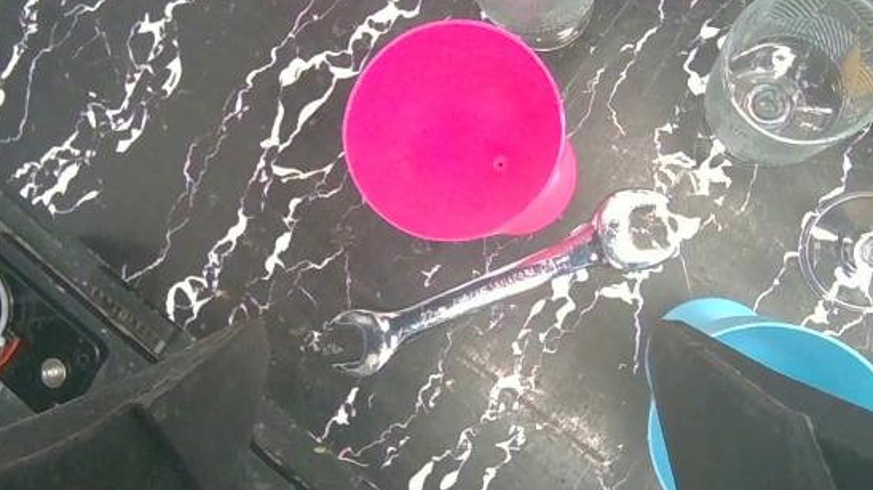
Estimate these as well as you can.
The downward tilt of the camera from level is 75°.
